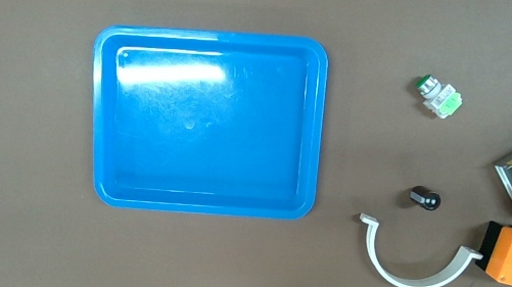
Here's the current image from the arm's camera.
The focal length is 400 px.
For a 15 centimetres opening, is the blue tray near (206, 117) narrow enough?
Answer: no
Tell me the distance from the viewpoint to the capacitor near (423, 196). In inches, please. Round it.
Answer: around 23 inches
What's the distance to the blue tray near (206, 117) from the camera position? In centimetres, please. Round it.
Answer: around 60 centimetres
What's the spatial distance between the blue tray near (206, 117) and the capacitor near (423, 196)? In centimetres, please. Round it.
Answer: around 34 centimetres
